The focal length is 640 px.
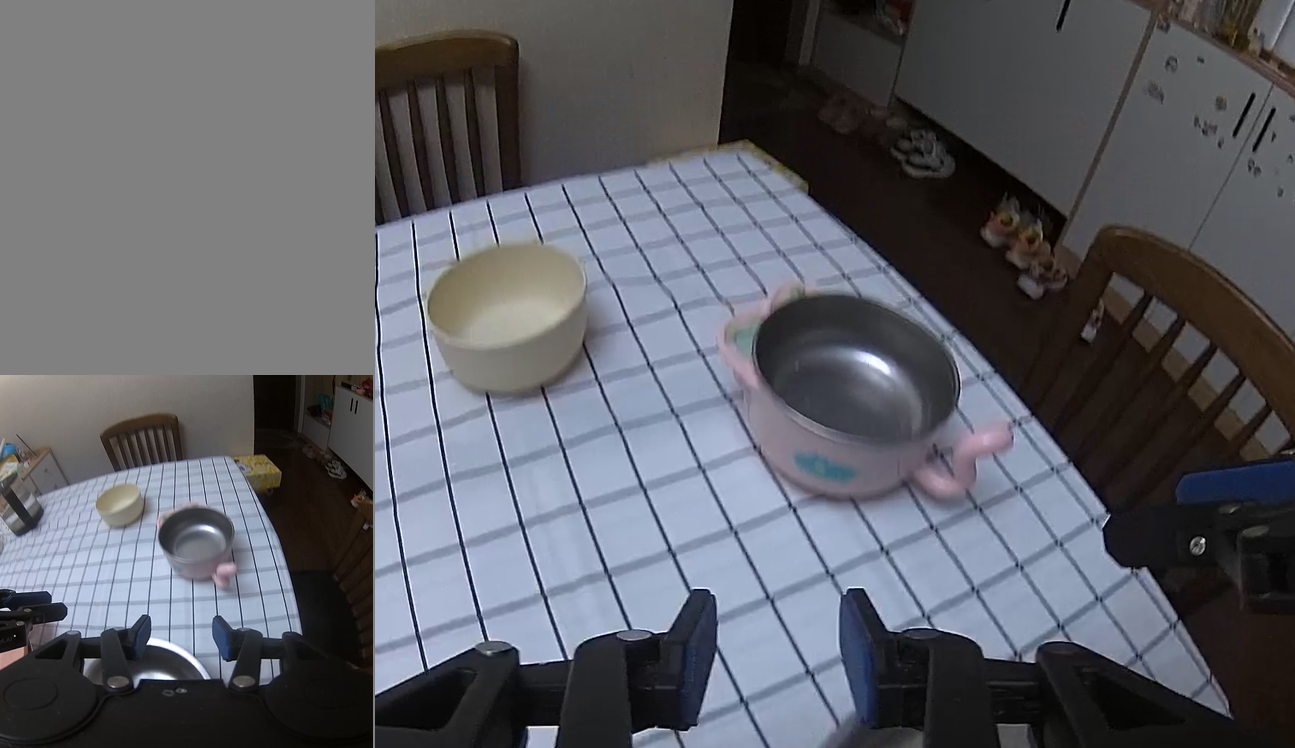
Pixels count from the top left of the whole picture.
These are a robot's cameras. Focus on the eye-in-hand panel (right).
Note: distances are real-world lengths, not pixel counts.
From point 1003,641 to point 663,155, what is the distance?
1313mm

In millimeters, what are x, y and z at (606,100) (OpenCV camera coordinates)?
(-458, -584, 1188)

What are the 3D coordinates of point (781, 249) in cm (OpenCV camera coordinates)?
(-4.7, -11.4, 57.5)

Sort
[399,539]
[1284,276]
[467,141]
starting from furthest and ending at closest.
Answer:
[1284,276] > [467,141] > [399,539]

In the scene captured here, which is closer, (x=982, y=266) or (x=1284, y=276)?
(x=1284, y=276)

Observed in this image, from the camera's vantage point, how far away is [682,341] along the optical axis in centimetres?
46.6

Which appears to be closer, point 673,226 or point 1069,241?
point 673,226

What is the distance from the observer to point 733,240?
56.9 centimetres

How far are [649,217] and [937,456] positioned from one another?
345mm

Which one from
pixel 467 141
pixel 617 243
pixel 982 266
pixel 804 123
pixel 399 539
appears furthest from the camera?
pixel 804 123

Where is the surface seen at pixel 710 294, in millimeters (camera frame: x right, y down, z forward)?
(-100, -66, 510)

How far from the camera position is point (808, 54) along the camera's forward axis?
2977mm

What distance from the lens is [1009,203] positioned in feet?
7.518

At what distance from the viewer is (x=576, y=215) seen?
557 millimetres

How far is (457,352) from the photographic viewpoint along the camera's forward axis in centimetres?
35.3

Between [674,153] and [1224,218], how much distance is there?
152.0 cm

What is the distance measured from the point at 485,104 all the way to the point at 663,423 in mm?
972

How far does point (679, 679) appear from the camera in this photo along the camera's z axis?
88 mm

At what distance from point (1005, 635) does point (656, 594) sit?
0.205 m

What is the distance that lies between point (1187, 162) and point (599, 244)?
176.7 cm

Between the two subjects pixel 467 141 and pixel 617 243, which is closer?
pixel 617 243

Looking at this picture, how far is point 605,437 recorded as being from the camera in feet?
1.280

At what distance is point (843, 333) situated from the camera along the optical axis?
1.418ft
